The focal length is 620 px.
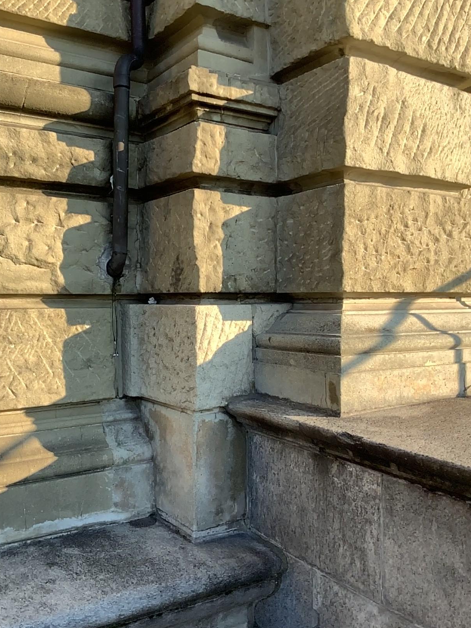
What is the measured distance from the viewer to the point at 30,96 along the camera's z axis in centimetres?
273

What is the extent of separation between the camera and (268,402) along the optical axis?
2.64m

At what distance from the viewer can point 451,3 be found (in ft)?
9.26

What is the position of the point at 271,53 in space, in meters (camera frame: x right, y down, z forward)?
(0.17, -1.22, 2.89)

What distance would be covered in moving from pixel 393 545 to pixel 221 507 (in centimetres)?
90

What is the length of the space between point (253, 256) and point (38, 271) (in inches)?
38.1

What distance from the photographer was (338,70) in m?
2.58

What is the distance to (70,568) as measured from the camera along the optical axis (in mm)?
2381

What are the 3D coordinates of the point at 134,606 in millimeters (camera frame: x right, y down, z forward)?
(-363, 1052, 2218)

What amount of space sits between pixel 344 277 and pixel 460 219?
2.56 ft

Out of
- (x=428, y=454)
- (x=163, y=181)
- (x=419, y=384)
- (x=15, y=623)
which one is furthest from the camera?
(x=163, y=181)

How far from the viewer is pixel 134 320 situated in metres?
2.98

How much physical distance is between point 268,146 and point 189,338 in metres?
0.96

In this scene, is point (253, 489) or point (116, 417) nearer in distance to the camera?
point (253, 489)

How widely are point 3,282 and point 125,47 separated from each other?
1.29 metres

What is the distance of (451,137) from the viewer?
286 cm

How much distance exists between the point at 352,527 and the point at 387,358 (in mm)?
668

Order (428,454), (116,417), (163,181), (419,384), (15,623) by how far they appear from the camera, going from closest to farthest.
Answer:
(428,454) → (15,623) → (419,384) → (163,181) → (116,417)

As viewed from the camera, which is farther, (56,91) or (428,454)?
(56,91)

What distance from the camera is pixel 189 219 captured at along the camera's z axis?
2621mm

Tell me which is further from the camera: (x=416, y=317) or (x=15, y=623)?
(x=416, y=317)

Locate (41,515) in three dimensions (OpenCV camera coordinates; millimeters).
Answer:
(-841, 875, 2662)

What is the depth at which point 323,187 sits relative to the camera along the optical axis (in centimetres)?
262
